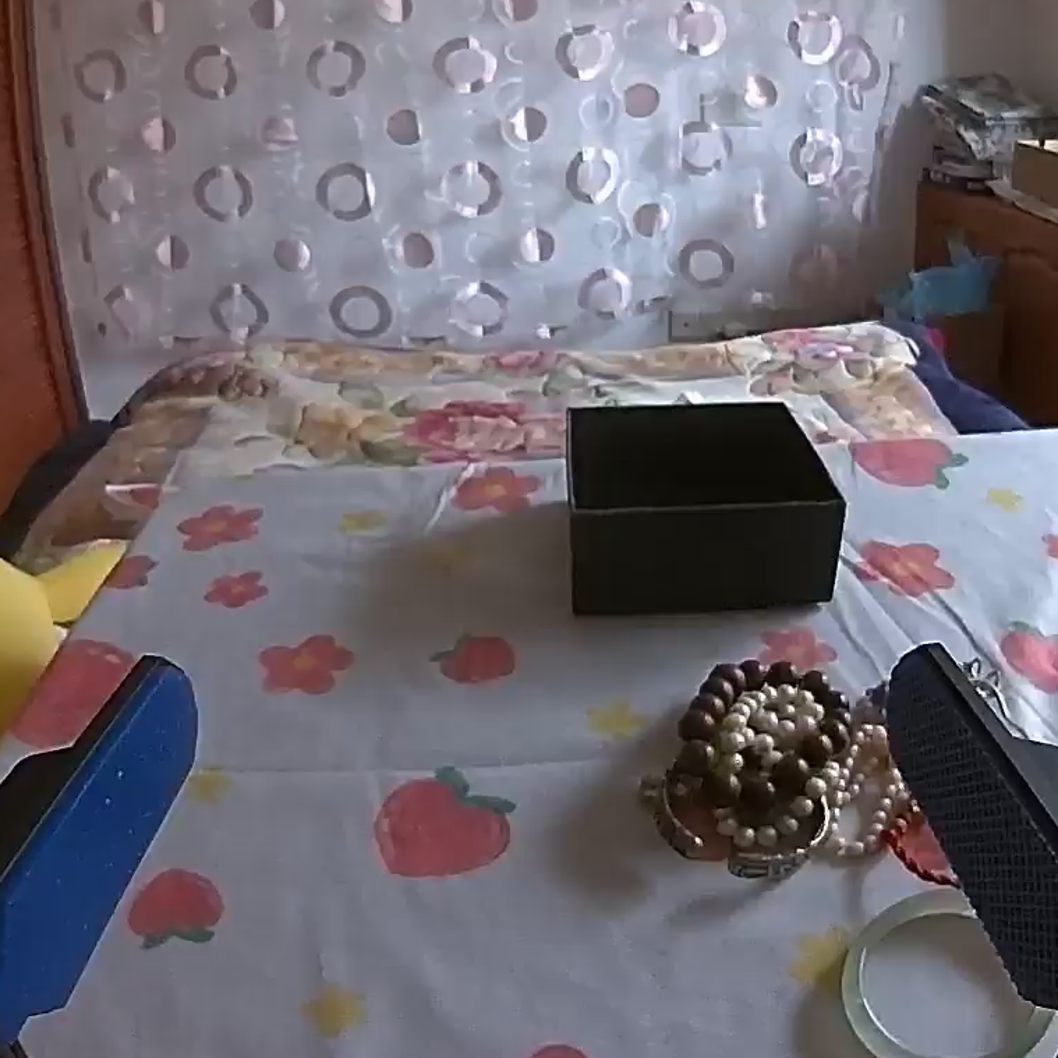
Moving the black box located at (701,510) away from the photo's centre by pulling: which side is the puller on, left or right?
right
If you had to point to where the black box located at (701,510) is, would you point right or left of centre?
right
